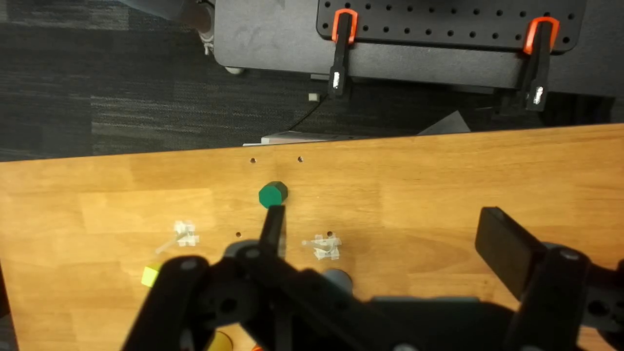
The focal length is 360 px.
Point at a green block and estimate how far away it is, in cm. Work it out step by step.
Location: (274, 191)
Edges: (259, 197), (287, 190)
Apparent size = √((287 - 259)² + (197 - 190)²) = 29 px
Physical size ≈ 4.6 cm
Distance from the camera = focal length × physical size / apparent size = 360 × 4.6 / 29 = 57.1 cm
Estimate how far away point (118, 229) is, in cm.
66.1
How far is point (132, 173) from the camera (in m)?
0.636
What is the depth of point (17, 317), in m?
0.740
